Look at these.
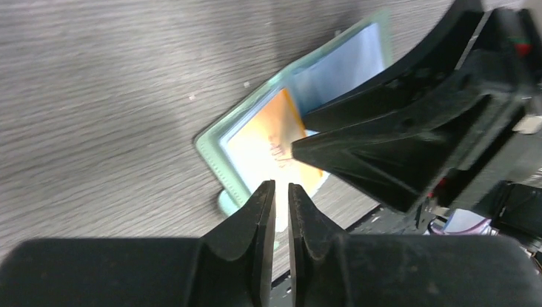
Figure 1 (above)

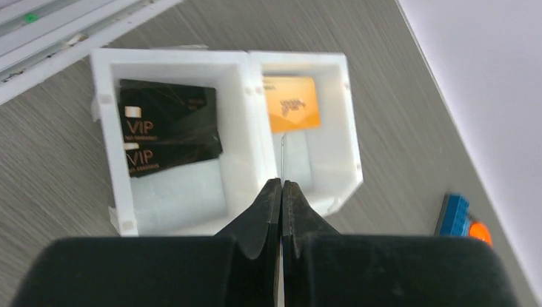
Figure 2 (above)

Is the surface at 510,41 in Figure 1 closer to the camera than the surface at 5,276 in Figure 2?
yes
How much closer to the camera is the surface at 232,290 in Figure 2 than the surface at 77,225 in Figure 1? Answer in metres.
0.116 meters
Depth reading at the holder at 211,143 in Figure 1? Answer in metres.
approx. 0.187 meters
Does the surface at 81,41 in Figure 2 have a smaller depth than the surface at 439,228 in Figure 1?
yes
